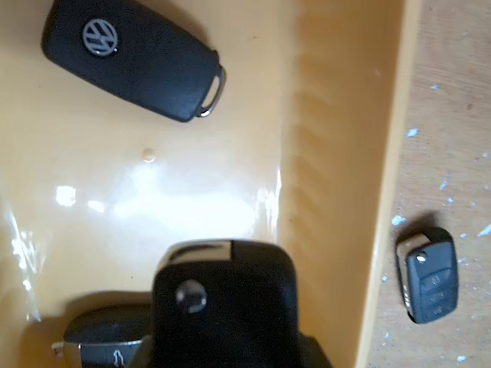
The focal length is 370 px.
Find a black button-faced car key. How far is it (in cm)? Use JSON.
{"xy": [427, 262], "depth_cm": 22.3}
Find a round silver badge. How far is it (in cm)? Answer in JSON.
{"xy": [97, 33], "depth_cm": 13.4}
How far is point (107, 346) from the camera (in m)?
0.187
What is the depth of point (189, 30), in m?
0.158
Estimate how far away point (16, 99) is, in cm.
15.2
